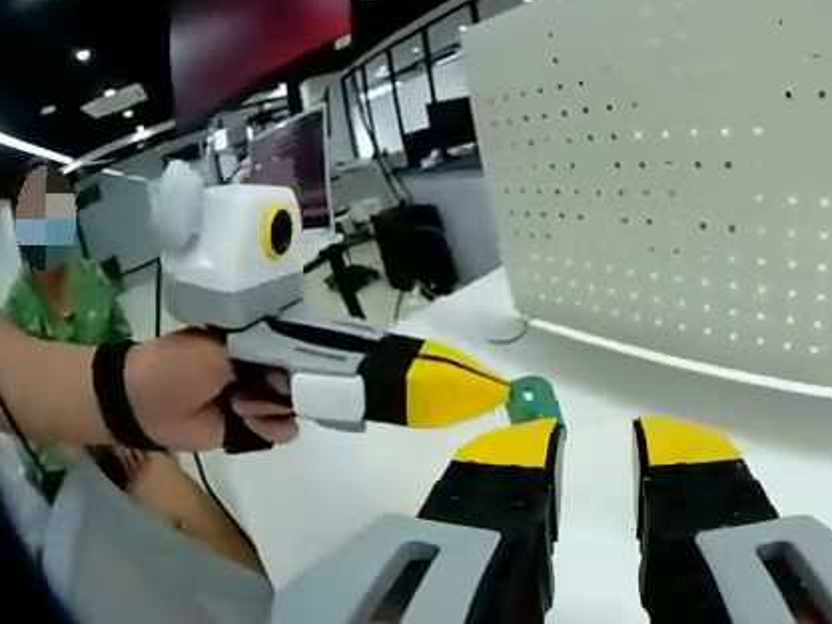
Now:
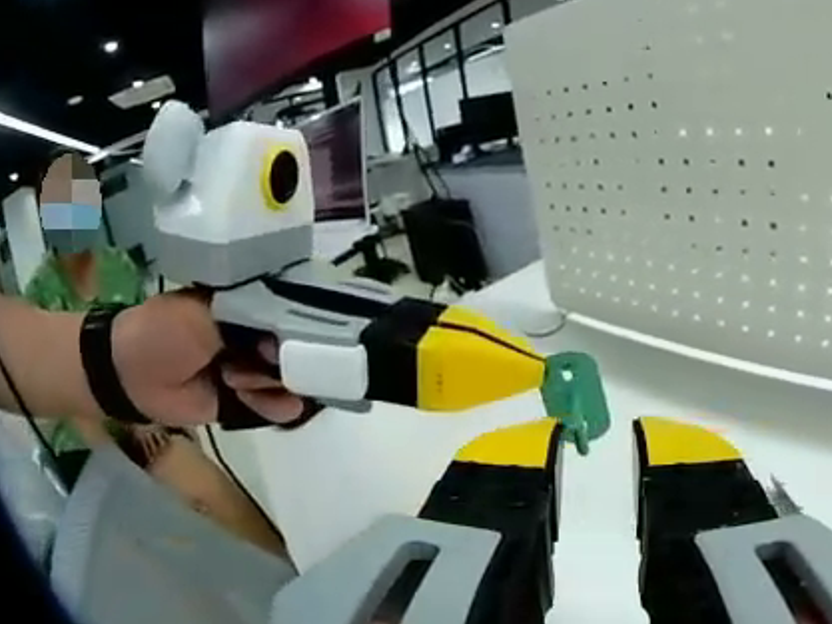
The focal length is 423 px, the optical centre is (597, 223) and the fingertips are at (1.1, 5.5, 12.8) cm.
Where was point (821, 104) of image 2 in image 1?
[780, 103]
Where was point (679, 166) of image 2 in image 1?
[635, 169]
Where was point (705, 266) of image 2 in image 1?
[664, 269]
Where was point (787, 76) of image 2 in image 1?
[745, 75]
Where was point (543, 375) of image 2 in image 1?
[508, 396]
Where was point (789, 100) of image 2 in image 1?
[747, 100]
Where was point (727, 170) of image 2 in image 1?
[683, 172]
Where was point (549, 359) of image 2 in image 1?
[513, 383]
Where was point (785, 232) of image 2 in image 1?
[743, 234]
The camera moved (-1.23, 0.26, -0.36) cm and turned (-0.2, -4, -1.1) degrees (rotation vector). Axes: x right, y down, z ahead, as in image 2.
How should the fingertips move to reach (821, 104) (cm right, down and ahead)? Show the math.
In image 1: (780, 103)
Lens distortion: too large to triangulate
Depth by eye ≈ 26.7 cm
Right of the camera ≈ 16.2 cm
Down from the camera ≈ -8.7 cm
Offset = (right, down, depth) - fingertips = (16.2, -8.7, 26.7) - (1.1, 5.5, 12.8) = (15.1, -14.2, 13.9) cm
Is that point where the fingertips would close? no
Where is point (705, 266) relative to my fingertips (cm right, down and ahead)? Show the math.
In image 1: (664, 269)
Lens distortion: too large to triangulate
Depth by eye ≈ 38.0 cm
Right of the camera ≈ 10.0 cm
Down from the camera ≈ 3.9 cm
Offset = (right, down, depth) - fingertips = (10.0, 3.9, 38.0) - (1.1, 5.5, 12.8) = (8.9, -1.6, 25.2) cm
Is that point where the fingertips would close? no
